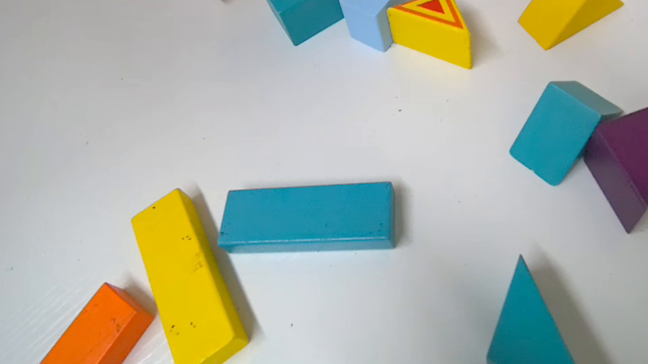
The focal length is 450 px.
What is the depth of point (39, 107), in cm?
32.2
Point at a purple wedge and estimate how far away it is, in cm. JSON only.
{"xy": [630, 157], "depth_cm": 19.8}
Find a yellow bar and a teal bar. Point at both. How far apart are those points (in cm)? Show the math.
Yellow bar: pixel (188, 282), depth ≈ 22.7 cm
Teal bar: pixel (308, 215), depth ≈ 23.0 cm
Difference across the image ≈ 6.7 cm
Depth difference = 23.0 - 22.7 = 0.3 cm
Straight-line distance = sqrt(difference across the image^2 + depth difference^2) = sqrt(6.7^2 + 0.3^2) = 6.7 cm
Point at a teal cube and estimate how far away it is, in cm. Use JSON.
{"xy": [558, 132], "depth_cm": 22.3}
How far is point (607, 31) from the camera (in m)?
0.27
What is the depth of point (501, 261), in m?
0.21
